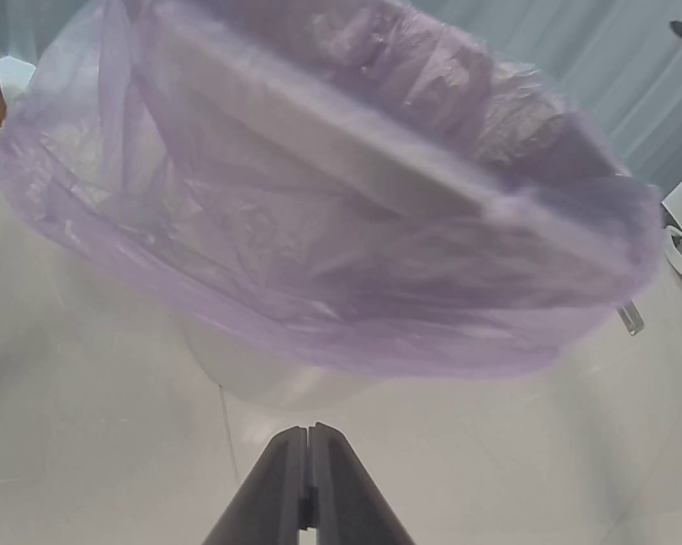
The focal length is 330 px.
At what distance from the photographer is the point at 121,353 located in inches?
8.62

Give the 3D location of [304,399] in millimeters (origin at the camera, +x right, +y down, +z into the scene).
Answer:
(-28, 104, 262)

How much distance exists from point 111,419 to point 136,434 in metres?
0.02

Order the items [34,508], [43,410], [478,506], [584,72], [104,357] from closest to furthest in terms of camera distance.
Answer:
[34,508] → [43,410] → [104,357] → [478,506] → [584,72]

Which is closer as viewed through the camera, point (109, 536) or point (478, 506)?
point (109, 536)

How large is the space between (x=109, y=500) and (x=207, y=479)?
0.224 feet

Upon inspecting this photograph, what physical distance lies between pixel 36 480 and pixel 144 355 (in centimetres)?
12.1

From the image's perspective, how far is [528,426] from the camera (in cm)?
33.7

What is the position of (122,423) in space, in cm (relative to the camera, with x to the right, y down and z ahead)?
(-15.0, 10.9, 19.2)

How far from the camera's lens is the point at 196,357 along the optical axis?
24.4 cm

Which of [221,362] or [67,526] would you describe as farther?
[221,362]

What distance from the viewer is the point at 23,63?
307 mm

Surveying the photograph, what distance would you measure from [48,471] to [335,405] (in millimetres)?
222

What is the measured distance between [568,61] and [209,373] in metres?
0.94

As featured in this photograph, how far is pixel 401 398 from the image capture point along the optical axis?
29.9cm

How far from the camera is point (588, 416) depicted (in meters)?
0.39

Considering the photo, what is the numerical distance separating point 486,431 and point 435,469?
78 millimetres

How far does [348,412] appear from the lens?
10.66 inches

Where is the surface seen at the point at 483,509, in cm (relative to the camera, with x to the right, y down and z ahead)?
(13.6, 21.6, 25.9)

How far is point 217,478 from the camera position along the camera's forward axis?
0.655ft

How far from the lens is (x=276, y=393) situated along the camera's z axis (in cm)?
25.5

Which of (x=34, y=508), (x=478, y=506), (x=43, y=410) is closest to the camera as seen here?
(x=34, y=508)

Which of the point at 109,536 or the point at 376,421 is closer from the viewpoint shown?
the point at 109,536
